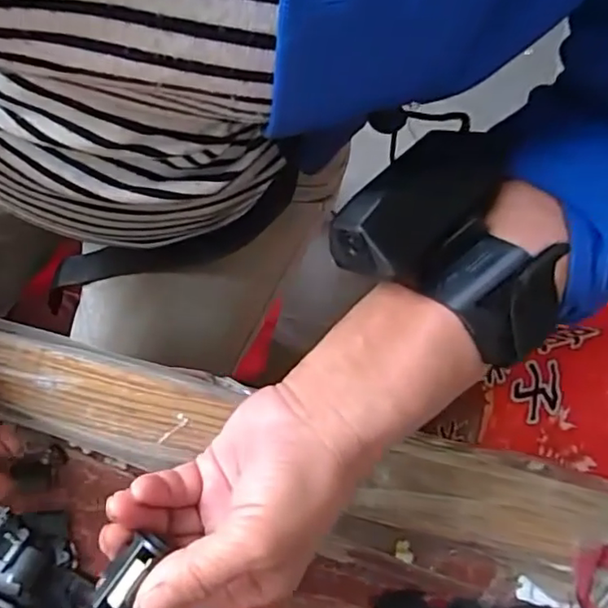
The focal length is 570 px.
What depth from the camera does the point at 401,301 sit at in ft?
0.786

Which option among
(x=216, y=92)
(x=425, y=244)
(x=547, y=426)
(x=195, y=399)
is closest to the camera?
(x=216, y=92)

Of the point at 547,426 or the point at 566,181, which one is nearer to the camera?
the point at 566,181

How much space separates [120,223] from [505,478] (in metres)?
0.249

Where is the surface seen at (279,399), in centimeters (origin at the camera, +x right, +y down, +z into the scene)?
(-1.2, 3.9, 22.7)

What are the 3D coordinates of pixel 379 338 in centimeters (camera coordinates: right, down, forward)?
(2.6, 1.5, 23.1)

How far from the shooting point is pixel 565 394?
69.4cm

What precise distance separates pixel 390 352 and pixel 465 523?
11.1 centimetres

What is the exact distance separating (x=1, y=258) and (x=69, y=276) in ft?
0.189

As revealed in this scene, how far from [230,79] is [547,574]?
26.4cm

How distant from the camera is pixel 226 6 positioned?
0.166 m

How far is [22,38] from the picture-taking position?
0.554 ft

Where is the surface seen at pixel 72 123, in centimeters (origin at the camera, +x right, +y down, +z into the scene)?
(-11.0, -8.4, 26.0)

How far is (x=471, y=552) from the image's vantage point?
0.936 ft

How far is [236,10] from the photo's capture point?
0.167m

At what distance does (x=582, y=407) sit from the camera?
673 mm

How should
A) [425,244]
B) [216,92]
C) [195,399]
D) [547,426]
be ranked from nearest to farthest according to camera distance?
[216,92] → [425,244] → [195,399] → [547,426]

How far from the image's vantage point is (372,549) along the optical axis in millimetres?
286

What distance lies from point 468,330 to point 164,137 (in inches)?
6.29

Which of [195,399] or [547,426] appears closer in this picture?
[195,399]

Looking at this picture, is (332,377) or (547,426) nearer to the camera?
(332,377)

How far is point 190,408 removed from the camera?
270 mm

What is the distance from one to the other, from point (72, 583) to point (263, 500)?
13.6 centimetres
